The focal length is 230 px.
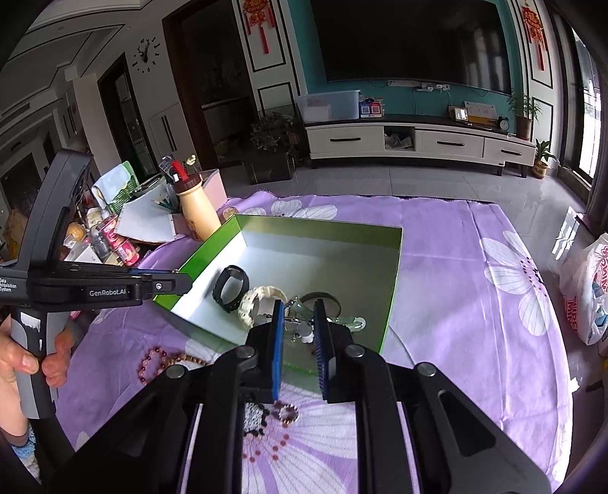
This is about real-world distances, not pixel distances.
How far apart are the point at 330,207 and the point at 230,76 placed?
12.796 feet

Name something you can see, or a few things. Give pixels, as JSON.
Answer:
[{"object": "small ring", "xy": [289, 414]}, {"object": "red bead bracelet", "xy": [152, 360]}, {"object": "jade bead chain", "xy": [351, 322]}, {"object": "plastic bag", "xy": [585, 292]}]

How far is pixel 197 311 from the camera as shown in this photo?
1.080ft

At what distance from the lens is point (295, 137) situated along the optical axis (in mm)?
1829

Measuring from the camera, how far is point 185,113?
210.6cm

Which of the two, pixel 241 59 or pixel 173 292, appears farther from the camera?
pixel 241 59

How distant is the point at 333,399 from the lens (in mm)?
65

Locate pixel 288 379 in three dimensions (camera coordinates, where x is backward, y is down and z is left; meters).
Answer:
(-0.208, 0.132, 0.012)

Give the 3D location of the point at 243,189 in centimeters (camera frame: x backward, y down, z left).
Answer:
(-188.2, -49.0, 47.4)

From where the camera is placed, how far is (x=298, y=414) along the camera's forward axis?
195 millimetres

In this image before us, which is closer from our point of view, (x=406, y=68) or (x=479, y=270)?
(x=479, y=270)

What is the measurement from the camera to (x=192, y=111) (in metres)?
2.16

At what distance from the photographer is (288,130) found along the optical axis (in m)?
1.81

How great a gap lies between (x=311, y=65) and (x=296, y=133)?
25.77 inches

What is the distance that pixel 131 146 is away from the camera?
288.0cm

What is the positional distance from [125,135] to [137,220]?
3.79 m

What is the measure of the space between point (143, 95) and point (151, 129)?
0.50m
